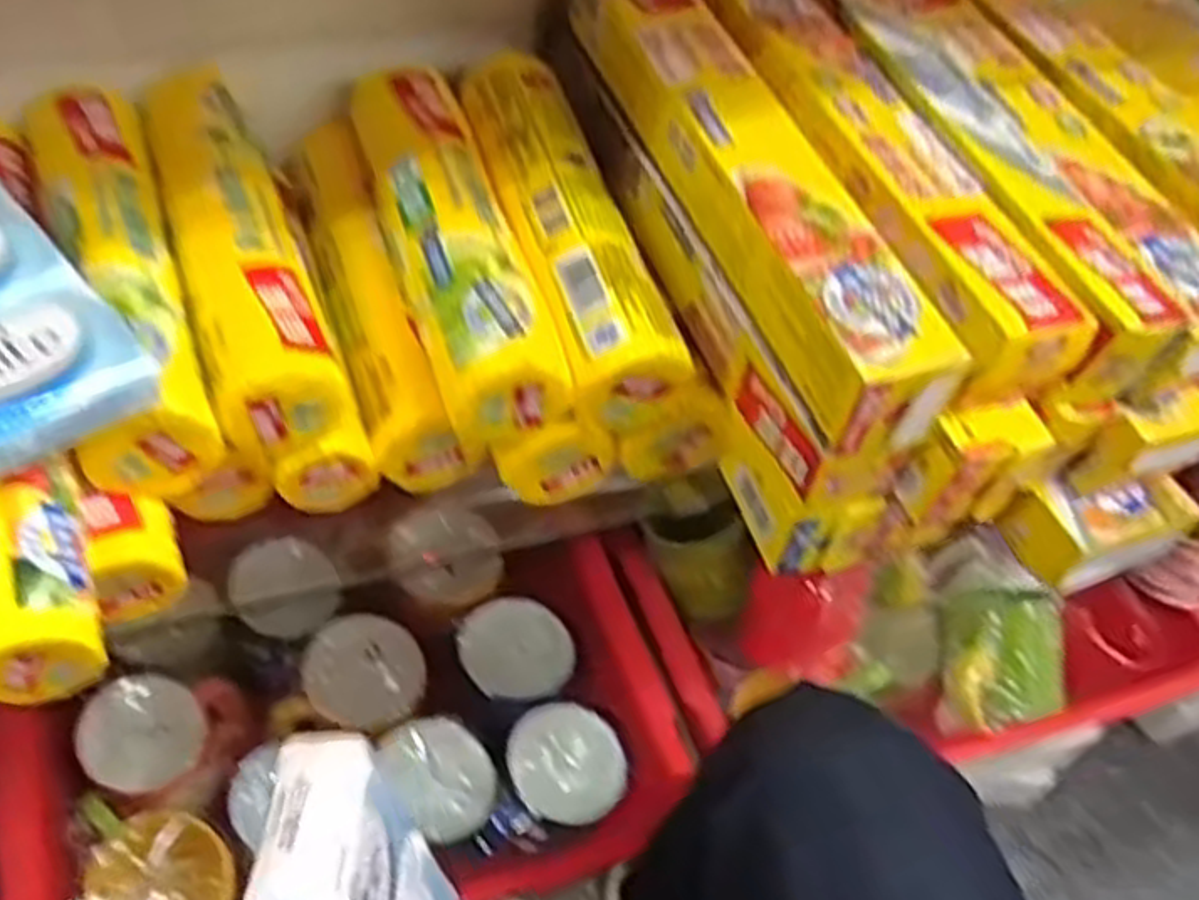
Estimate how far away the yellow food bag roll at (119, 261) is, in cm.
50.7
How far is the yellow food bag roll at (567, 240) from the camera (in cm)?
53.7
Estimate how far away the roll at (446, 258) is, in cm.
53.0
